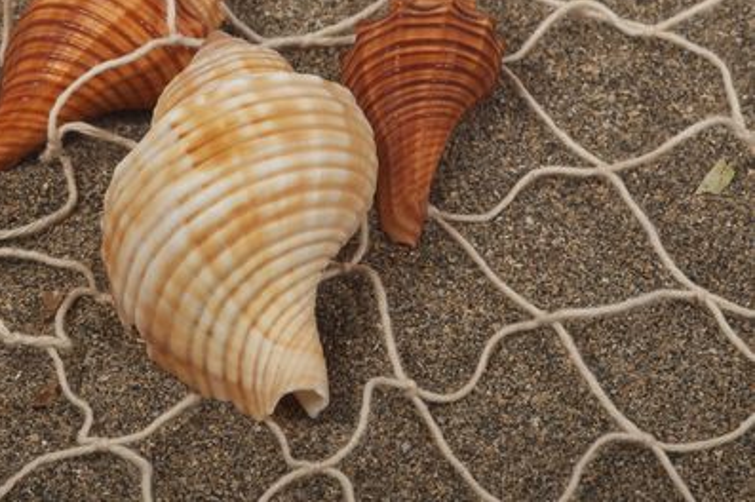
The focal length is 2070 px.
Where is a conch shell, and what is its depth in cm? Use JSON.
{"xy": [236, 223], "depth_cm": 55.8}
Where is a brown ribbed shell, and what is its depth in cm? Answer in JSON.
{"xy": [84, 42], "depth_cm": 60.5}
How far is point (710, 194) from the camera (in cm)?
61.2
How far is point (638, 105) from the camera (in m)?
0.622
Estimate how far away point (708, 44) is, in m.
0.630
